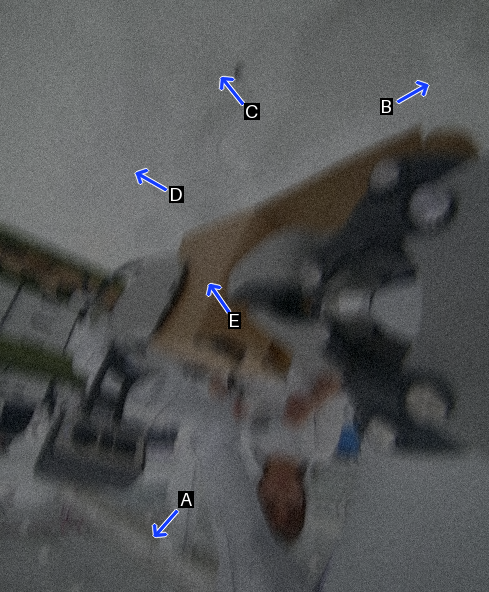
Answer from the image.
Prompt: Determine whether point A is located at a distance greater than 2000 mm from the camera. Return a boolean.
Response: true

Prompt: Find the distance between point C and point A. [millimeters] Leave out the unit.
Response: 6220

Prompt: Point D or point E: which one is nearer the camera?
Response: point E

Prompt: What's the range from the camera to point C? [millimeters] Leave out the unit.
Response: 233

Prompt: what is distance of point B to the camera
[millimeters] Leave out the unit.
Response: 222

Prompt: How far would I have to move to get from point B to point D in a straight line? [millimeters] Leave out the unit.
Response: 331

